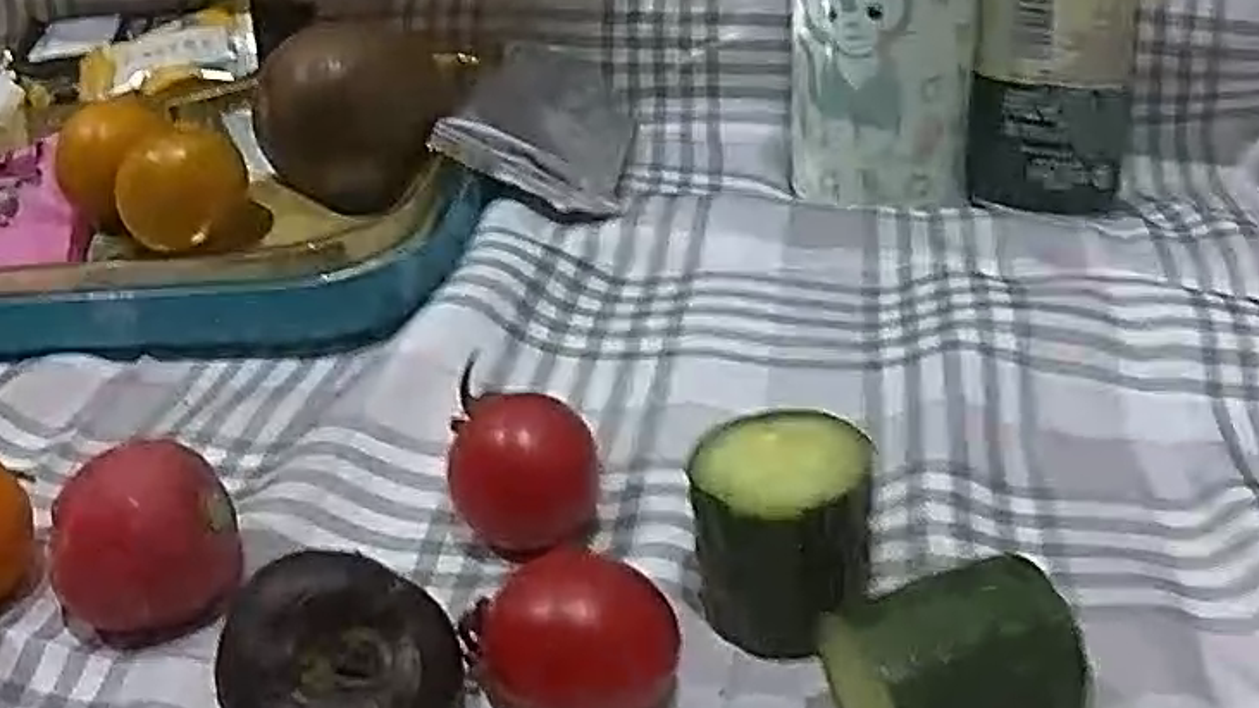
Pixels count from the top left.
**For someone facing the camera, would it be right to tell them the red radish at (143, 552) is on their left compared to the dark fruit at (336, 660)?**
no

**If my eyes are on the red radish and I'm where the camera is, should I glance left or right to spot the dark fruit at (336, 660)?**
right

